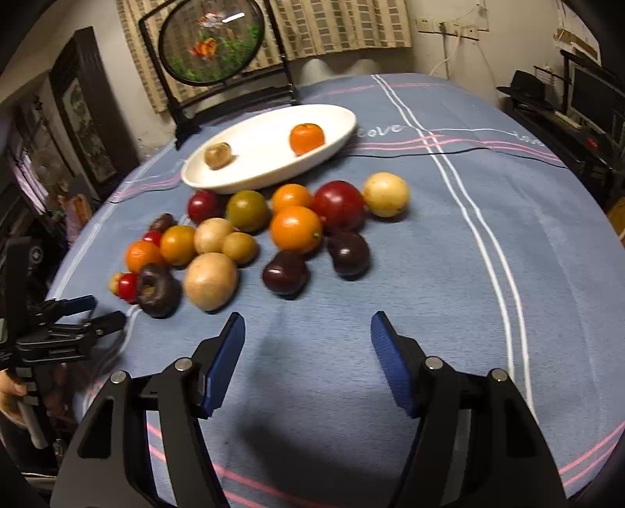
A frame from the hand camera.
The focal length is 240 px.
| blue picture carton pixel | not visible |
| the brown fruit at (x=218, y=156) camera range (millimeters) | 310 |
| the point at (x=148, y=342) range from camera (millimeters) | 161 |
